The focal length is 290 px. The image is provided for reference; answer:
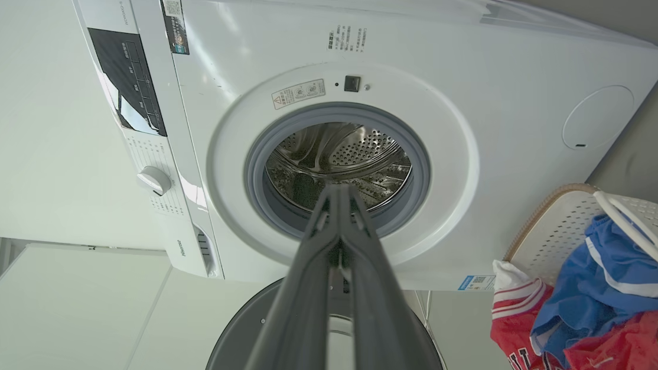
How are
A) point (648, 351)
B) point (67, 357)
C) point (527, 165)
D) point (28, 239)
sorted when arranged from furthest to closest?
point (28, 239), point (67, 357), point (527, 165), point (648, 351)

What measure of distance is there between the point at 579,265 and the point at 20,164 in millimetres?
1911

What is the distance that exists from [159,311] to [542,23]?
162.0 centimetres

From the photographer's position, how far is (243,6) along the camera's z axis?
1.111ft

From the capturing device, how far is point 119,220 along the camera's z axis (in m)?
1.435

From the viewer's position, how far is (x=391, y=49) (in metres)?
0.368

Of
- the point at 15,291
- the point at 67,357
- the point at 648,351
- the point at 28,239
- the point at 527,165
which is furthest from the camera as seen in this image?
the point at 28,239

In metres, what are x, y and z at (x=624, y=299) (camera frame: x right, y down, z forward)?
(0.420, 0.165, 0.391)

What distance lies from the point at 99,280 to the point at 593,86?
1.925 m

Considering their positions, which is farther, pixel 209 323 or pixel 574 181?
pixel 209 323

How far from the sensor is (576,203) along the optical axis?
0.448 metres

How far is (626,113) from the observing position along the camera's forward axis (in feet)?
1.407

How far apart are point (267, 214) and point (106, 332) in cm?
119.1

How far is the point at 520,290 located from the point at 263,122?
1.839 feet

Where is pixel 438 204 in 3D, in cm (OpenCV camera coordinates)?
(21.4, 3.8, 56.8)

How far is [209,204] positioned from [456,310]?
0.932 m

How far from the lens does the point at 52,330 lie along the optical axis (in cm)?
122.8

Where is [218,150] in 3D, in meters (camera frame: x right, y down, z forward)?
(-0.184, -0.058, 0.487)

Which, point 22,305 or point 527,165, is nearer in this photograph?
point 527,165

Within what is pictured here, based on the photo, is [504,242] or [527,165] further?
[504,242]

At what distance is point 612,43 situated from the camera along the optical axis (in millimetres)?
363

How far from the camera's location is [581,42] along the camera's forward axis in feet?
1.187

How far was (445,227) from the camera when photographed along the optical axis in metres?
0.600
